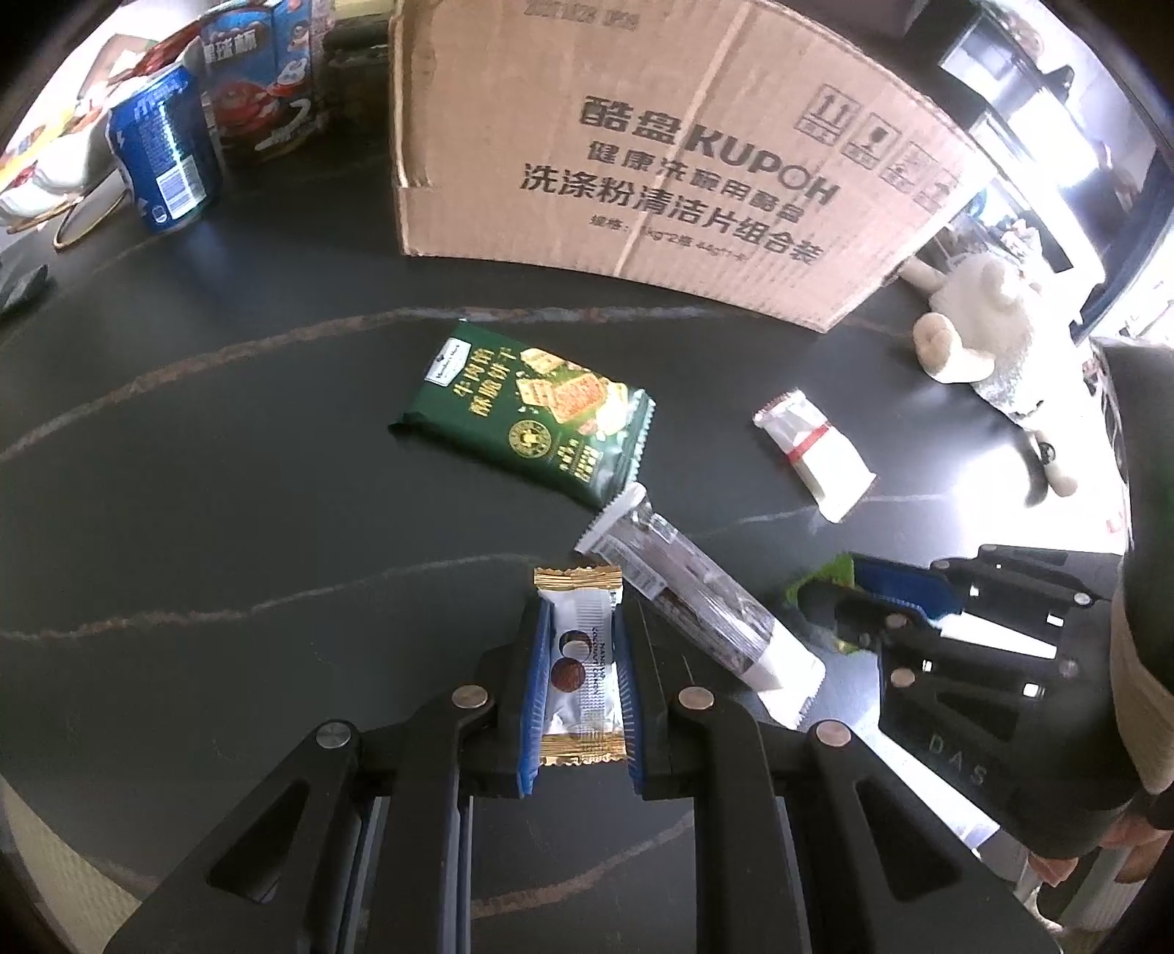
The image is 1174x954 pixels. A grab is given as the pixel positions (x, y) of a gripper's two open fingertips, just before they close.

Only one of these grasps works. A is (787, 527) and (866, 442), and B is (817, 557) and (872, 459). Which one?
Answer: A

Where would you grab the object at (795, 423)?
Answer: [[783, 487], [845, 428]]

